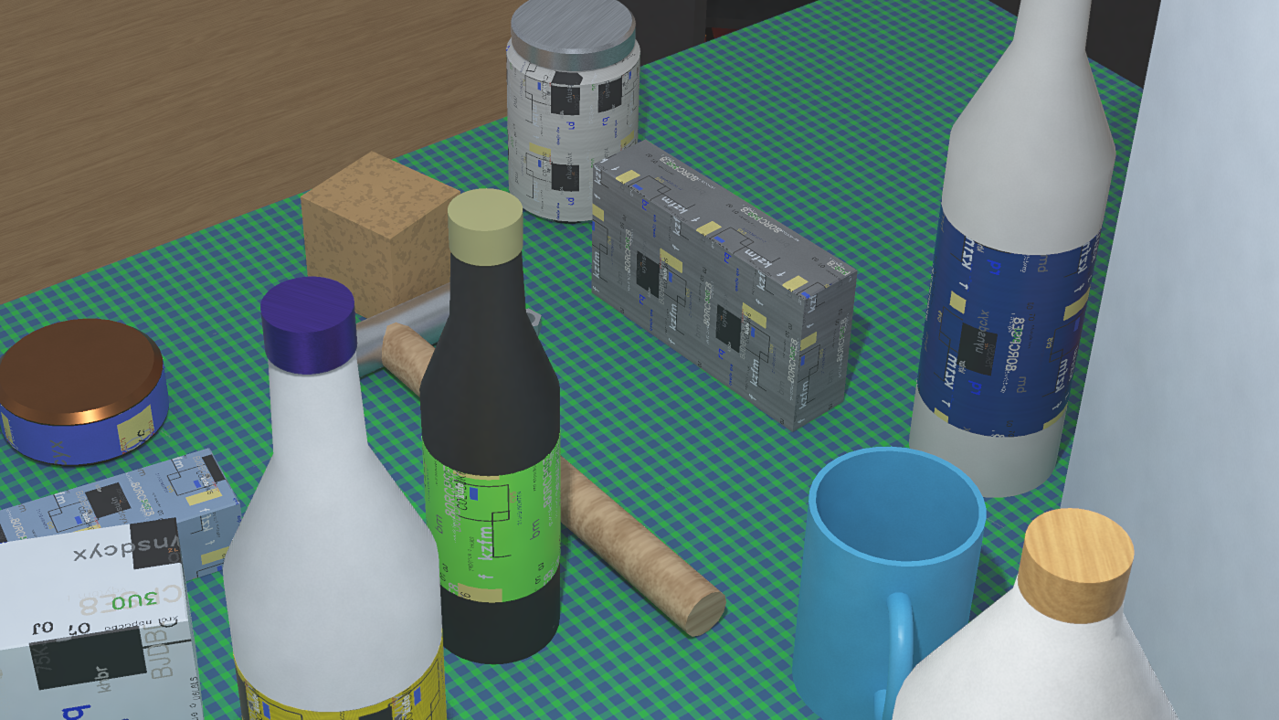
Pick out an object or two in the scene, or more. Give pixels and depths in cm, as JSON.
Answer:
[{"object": "can", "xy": [82, 392], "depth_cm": 106.0}, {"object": "bottle", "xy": [491, 445], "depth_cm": 88.8}]

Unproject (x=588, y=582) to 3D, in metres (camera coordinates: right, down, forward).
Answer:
(-0.024, 0.106, 1.013)

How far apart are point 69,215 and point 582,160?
1787 mm

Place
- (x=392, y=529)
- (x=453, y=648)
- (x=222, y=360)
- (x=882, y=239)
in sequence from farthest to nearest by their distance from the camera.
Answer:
(x=882, y=239) → (x=222, y=360) → (x=453, y=648) → (x=392, y=529)

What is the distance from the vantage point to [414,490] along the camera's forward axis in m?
1.061

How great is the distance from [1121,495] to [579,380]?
366 millimetres

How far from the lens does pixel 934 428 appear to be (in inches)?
41.72

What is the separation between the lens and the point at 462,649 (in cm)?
96.9

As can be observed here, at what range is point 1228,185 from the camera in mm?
717

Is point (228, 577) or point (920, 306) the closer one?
point (228, 577)

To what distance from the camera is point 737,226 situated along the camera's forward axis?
3.594 feet

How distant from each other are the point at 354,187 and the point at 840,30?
419 millimetres

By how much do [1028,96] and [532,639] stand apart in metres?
0.331

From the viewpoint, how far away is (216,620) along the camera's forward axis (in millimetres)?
988

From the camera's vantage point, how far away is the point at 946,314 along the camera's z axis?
1.018 metres

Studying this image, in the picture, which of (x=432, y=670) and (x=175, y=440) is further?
(x=175, y=440)

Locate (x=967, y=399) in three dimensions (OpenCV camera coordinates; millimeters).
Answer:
(159, 19, 1034)

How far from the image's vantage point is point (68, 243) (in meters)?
2.790
